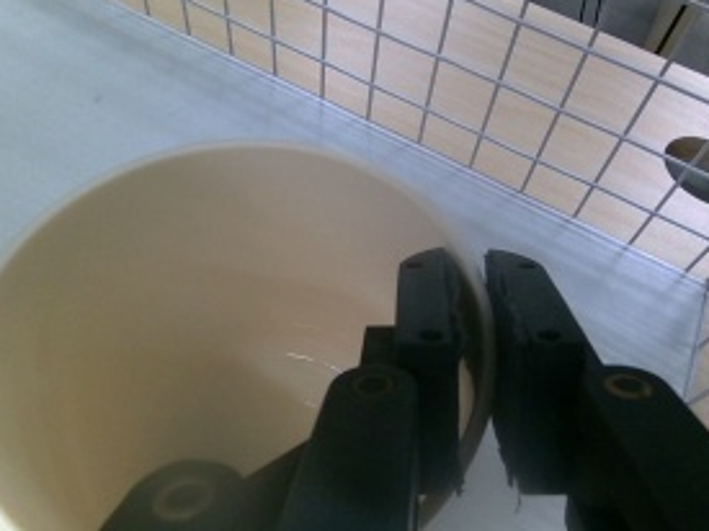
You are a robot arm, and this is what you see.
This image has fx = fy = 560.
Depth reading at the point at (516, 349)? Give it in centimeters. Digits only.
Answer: 7.7
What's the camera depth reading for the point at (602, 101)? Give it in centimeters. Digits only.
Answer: 29.6
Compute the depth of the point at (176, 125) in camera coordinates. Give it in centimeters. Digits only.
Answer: 24.6
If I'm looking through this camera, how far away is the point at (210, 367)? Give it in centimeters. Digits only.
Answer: 17.5
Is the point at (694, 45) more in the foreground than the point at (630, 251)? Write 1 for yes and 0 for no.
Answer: 0
